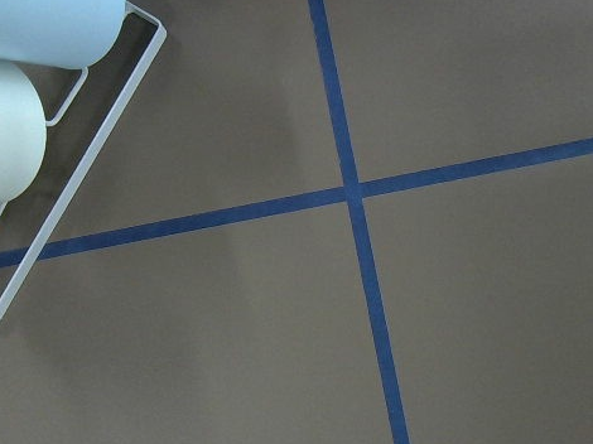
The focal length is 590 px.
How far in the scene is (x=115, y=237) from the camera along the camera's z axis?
15.32 inches

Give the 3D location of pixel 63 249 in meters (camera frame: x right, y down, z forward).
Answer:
(-0.153, 0.018, 0.390)

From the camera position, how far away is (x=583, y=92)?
1.247 ft

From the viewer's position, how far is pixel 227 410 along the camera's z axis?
380 mm

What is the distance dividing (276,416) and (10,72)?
25.1cm

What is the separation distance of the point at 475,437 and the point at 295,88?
0.255m

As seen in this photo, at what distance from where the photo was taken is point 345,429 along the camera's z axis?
37.5 cm

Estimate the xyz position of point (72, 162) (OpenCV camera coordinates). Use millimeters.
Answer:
(-146, -39, 391)

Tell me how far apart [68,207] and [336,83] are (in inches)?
7.62

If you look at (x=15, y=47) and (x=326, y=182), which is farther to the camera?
(x=326, y=182)

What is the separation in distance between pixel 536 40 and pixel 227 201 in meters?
0.227

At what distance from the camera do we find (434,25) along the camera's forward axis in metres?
0.387

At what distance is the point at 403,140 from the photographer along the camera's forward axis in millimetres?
384

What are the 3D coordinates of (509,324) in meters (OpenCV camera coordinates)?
(0.138, 0.067, 0.374)

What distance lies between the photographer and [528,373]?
37.1 centimetres

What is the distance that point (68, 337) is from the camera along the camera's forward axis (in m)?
0.387

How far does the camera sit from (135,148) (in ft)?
1.286

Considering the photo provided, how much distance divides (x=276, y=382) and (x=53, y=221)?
0.180 meters

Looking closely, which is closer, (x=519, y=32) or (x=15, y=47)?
(x=15, y=47)

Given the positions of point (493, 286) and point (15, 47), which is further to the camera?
point (493, 286)

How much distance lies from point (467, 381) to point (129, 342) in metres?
0.222
